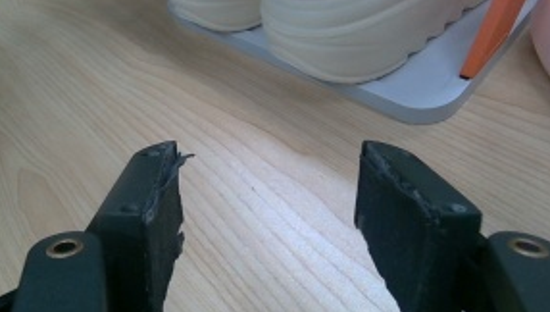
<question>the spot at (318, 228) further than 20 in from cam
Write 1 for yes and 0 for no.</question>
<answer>0</answer>
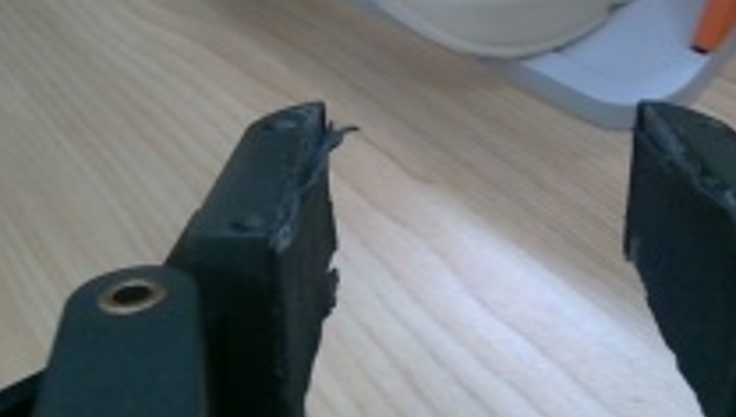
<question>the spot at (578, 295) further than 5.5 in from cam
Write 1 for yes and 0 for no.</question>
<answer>1</answer>
